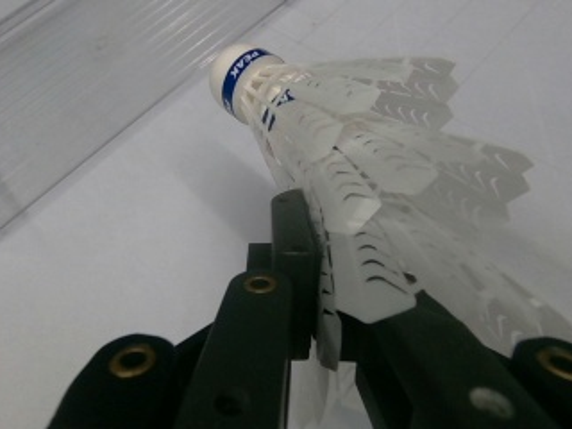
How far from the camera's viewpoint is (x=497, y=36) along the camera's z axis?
0.20m

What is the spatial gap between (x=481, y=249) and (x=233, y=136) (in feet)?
0.41

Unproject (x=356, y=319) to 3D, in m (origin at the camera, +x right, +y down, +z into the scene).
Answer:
(0.013, 0.019, 0.071)

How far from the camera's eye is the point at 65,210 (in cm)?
19.5

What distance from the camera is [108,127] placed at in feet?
0.71

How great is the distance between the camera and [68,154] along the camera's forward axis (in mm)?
211

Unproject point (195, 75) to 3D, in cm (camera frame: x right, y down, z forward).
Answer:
(-5.3, -8.1, 22.6)

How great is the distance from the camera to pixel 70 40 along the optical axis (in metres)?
0.26

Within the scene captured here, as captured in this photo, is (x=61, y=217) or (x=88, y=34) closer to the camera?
(x=61, y=217)

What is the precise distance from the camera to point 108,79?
23.6cm

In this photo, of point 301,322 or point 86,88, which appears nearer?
point 301,322

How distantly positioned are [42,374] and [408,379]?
16.1 cm

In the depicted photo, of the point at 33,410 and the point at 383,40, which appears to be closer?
the point at 33,410

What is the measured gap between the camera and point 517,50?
0.20 m

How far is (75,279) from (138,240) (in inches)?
1.29

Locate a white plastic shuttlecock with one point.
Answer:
[328,134]

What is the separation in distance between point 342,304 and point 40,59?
283 mm

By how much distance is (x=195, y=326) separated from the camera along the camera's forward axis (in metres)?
0.16
